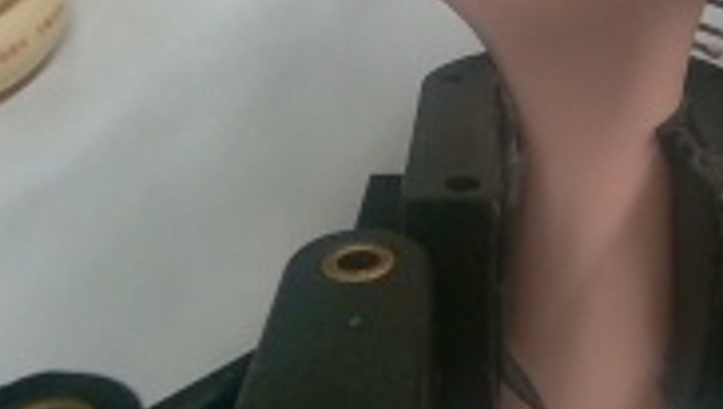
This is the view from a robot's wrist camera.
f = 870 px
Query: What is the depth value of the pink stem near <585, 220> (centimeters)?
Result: 8.6 cm
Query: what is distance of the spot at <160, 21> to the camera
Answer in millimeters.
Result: 350 mm
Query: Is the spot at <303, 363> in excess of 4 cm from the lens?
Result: Yes
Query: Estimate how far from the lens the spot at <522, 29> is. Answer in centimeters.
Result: 8.5 cm
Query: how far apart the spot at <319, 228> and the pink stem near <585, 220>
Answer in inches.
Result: 7.9 in
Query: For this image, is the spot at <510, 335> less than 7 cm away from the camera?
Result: No
